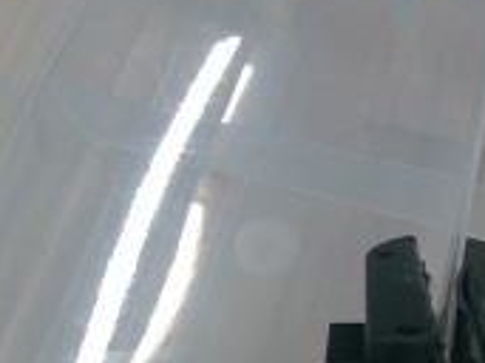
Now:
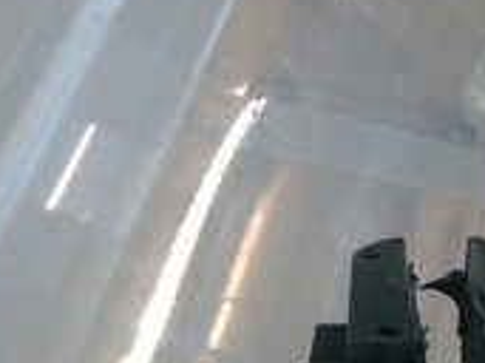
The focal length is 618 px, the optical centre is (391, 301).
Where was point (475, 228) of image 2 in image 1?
out of view
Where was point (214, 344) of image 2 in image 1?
out of view
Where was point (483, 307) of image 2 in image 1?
on the gripper
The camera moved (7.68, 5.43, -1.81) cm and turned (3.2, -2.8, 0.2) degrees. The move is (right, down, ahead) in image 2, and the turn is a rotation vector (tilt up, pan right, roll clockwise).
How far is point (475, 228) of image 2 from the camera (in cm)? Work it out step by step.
Match in image 1: out of view, so can't triangulate
Depth by eye ≈ 32.6 cm
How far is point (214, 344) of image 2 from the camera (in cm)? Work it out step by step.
Match in image 1: out of view, so can't triangulate
Depth by eye ≈ 30.6 cm
